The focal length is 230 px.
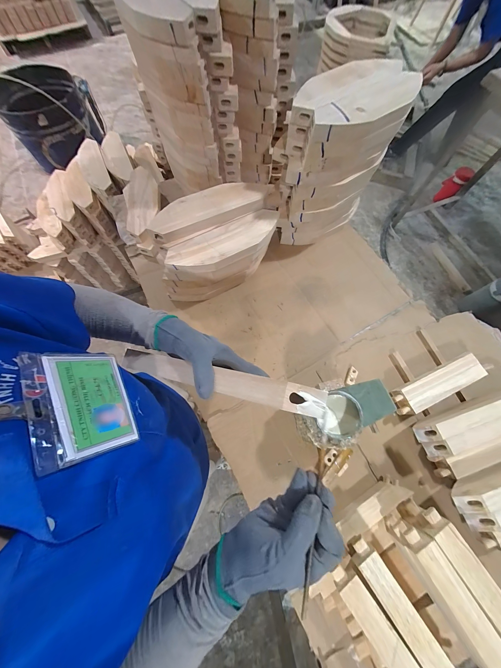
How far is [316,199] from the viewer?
24.15 inches

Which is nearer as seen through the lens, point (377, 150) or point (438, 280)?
point (377, 150)

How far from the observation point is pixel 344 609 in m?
0.448

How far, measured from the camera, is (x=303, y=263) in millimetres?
751

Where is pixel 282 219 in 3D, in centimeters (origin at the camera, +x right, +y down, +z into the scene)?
(9.5, -33.7, 67.1)

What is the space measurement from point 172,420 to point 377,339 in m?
0.598

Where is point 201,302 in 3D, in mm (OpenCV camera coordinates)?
(-148, -97, 699)

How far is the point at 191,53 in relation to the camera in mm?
504

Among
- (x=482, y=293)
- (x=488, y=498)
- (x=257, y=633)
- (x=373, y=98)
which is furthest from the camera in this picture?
(x=482, y=293)

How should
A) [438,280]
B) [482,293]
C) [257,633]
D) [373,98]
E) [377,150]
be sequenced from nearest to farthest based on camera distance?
[373,98] → [377,150] → [257,633] → [482,293] → [438,280]

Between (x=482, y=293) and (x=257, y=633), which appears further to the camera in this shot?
(x=482, y=293)

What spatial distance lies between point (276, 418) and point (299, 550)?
0.366 metres

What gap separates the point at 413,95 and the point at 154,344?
2.618ft

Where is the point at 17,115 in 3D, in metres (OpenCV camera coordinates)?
(-1.752, -1.646, 1.714)

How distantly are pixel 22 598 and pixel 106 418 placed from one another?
11.2 cm

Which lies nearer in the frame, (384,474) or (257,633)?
(384,474)

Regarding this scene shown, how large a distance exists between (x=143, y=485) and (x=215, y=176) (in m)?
0.820

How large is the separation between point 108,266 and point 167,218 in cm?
88.2

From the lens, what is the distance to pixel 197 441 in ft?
1.347

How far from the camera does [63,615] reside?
0.153 meters

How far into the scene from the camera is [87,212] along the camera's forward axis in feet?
3.317

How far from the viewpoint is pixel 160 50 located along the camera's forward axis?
546 millimetres

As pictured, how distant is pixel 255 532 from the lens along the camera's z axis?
9.64 inches
